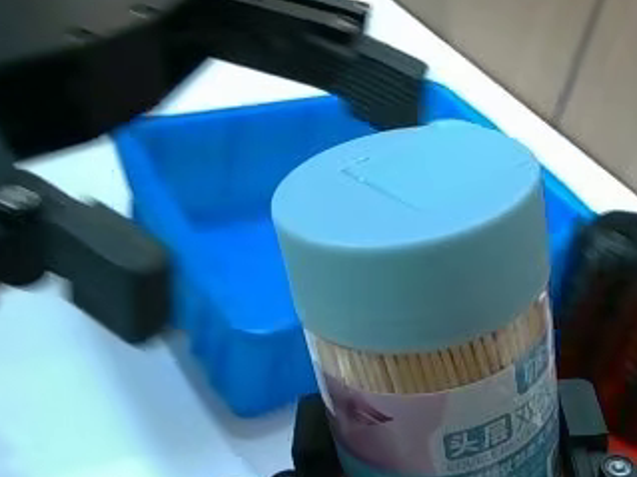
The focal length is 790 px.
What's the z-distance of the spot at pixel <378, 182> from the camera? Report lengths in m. The depth is 0.13 m.
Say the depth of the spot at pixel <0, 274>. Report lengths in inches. Estimated at 5 in.
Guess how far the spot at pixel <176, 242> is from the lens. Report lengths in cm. Looks like 39 cm.
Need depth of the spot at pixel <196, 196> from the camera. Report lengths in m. 0.50 m or so.
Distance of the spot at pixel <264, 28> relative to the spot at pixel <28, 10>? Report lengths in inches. I get 2 in.
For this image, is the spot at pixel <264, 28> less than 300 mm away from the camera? yes
